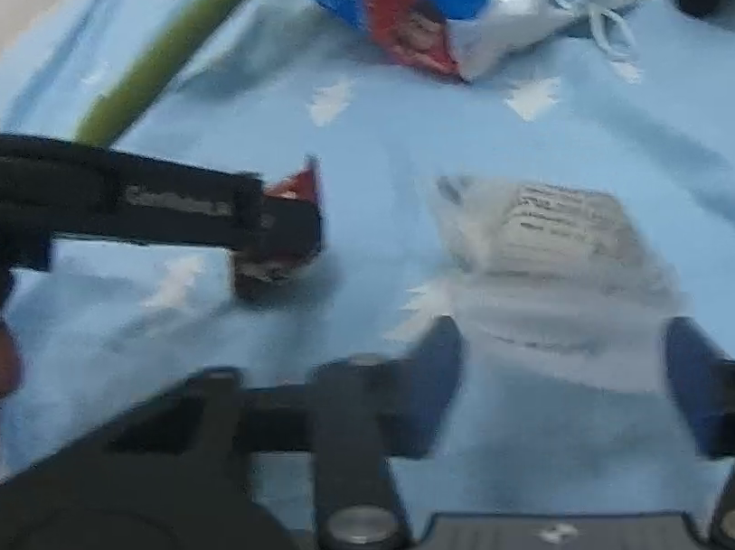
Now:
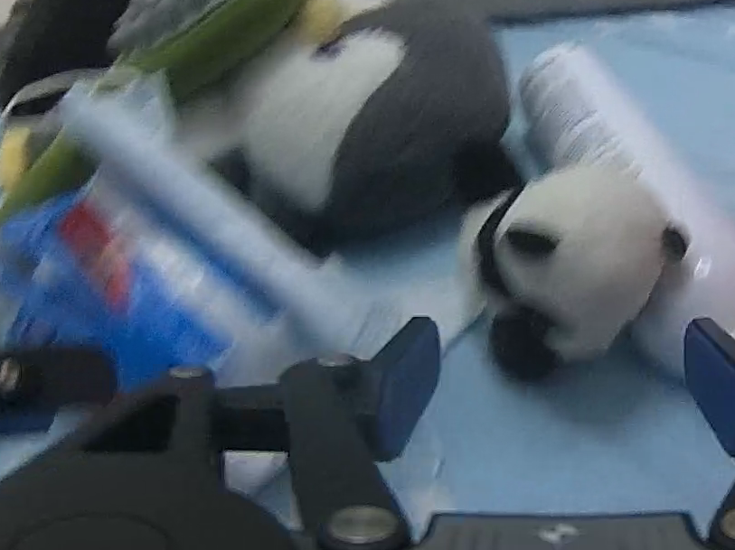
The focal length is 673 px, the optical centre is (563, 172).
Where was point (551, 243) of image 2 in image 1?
out of view
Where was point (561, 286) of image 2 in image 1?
out of view
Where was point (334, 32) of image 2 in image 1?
out of view
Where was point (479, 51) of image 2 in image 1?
out of view
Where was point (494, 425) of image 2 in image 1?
[673, 29]
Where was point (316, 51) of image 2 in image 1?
out of view
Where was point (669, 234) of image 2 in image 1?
out of view
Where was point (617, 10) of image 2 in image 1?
out of view
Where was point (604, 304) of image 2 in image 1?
out of view
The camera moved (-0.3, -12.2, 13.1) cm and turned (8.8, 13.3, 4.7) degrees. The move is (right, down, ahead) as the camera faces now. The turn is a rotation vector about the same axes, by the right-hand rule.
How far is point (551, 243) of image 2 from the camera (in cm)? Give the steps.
Match in image 1: out of view, so can't triangulate
Depth ≈ 20.9 cm
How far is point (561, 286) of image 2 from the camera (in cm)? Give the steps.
Match in image 1: out of view, so can't triangulate
Depth ≈ 21.1 cm
